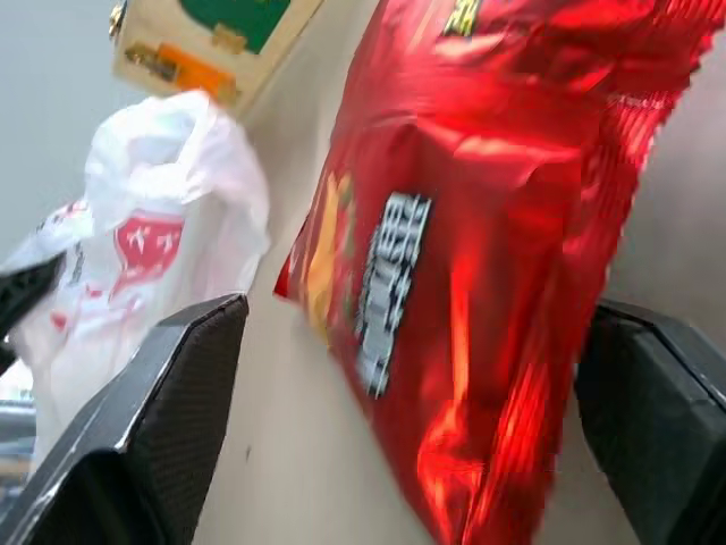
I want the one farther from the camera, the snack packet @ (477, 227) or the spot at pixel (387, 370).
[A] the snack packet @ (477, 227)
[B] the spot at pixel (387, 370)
[B] the spot at pixel (387, 370)
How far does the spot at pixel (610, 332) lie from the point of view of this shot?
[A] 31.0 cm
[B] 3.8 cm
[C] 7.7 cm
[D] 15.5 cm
[C] 7.7 cm
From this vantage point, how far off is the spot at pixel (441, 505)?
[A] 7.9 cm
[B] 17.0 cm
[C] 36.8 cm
[A] 7.9 cm
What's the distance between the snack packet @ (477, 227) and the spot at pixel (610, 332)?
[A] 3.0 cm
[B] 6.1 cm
[A] 3.0 cm
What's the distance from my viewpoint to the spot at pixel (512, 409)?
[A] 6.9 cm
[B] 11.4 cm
[A] 6.9 cm
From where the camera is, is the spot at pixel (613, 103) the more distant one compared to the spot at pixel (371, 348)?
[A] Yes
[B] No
[B] No
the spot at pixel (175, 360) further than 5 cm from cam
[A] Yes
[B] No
[A] Yes
